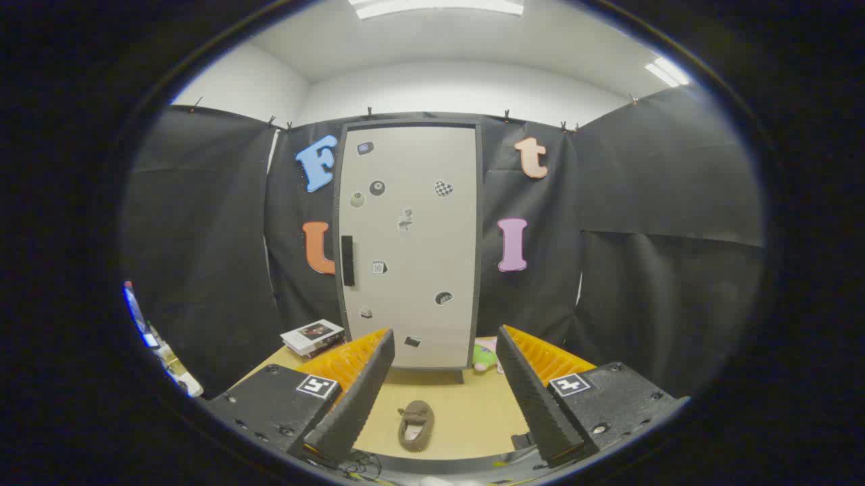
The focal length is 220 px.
The physical width of the shoe cabinet comes out to 38 cm.
The Euclidean distance from the slim black vertical handle located at (347, 260) to the shoe cabinet located at (409, 246) measures 17 cm.
